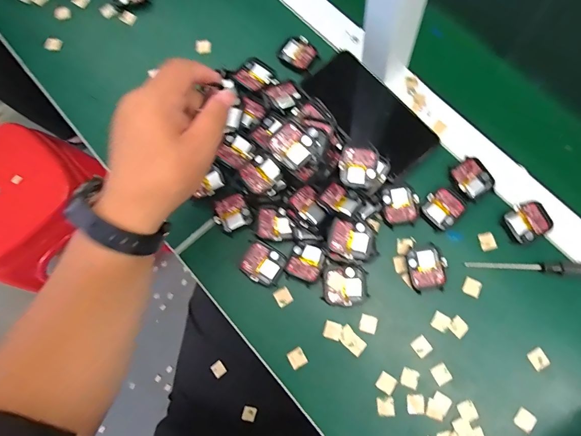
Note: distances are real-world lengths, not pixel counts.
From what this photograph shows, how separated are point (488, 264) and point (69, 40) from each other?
59.1cm

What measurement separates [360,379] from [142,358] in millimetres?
919

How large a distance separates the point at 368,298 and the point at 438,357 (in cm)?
8.7

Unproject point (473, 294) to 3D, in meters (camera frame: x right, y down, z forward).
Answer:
(0.186, 0.077, 0.347)

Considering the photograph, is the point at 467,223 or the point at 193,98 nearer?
the point at 193,98

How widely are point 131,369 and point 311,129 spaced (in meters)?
1.01

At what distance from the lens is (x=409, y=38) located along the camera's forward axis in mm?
371

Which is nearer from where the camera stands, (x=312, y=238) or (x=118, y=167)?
(x=118, y=167)

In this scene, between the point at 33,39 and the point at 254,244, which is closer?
the point at 254,244

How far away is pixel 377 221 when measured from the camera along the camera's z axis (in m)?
0.38

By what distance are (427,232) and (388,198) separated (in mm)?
55

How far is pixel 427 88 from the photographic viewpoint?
0.41 m

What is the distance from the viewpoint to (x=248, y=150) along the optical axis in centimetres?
40.8

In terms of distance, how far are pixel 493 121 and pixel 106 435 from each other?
120.8 centimetres

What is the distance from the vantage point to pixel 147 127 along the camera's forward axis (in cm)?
28.1

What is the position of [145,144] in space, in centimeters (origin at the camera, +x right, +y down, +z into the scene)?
(-10.7, -5.4, 28.0)

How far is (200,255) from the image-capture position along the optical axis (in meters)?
0.40

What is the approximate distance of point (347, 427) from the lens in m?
0.34

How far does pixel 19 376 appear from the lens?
11.77 inches

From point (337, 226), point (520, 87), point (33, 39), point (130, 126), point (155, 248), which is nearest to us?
point (130, 126)

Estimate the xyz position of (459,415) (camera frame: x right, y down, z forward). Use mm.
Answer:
(158, 184, 321)

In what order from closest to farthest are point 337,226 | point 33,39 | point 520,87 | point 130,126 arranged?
point 130,126 < point 337,226 < point 520,87 < point 33,39

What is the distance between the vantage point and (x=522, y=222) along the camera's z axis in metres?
0.35
